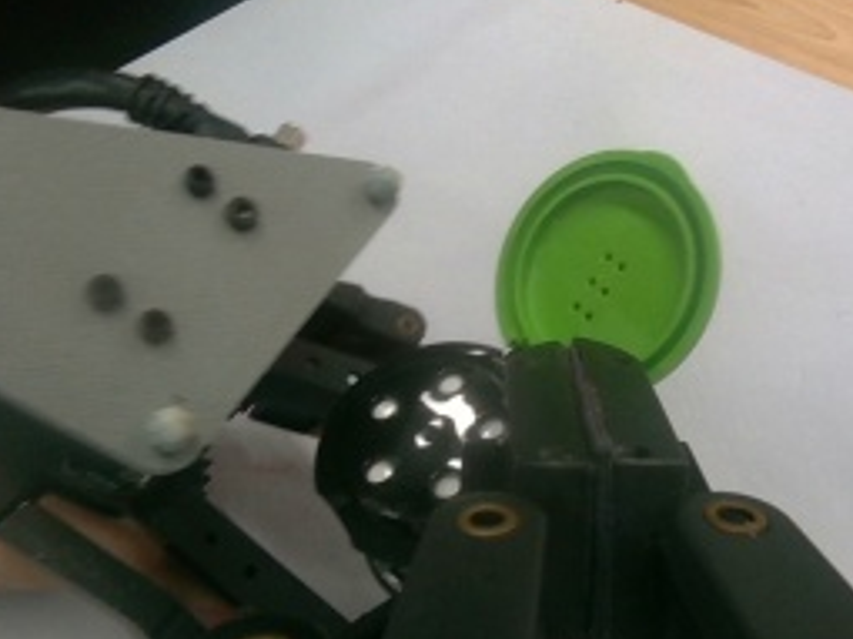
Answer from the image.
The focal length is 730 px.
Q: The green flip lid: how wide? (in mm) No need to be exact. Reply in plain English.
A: About 32 mm.
